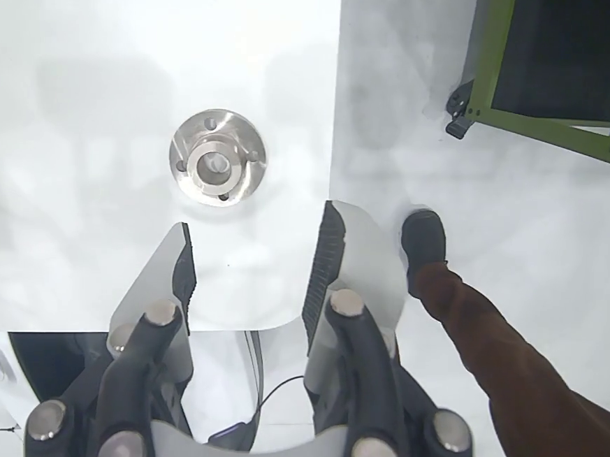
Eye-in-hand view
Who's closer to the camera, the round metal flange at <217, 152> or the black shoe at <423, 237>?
round metal flange
